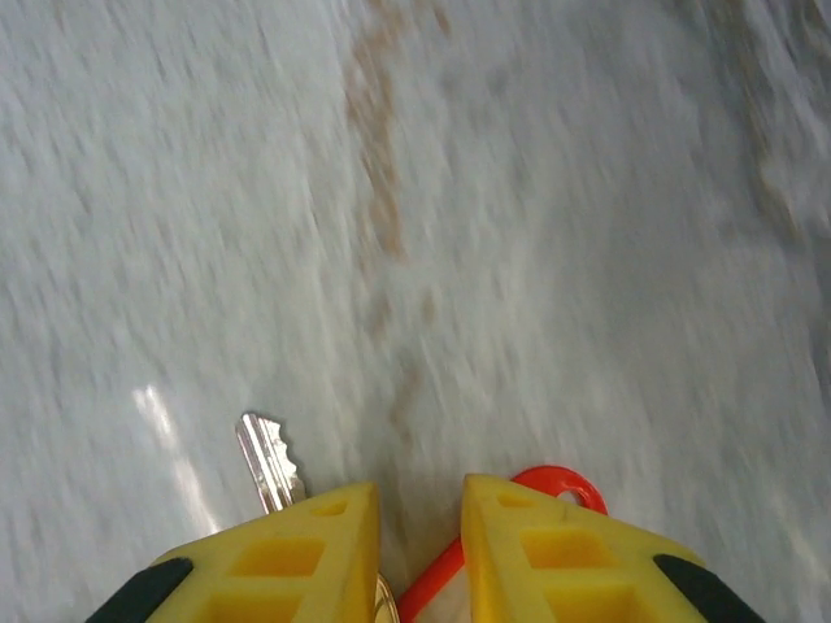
> If the red-and-white tag located at (558, 486) were pushed toward the left edge of the photo, would it get horizontally farther from the silver blade?
No.
> Where would the silver blade land, top or bottom, once the image is given a quarter-turn clockwise?
Top.
> Which way should the red-and-white tag located at (558, 486) slide to reach the farther side edge of the photo, right or left?
Left.
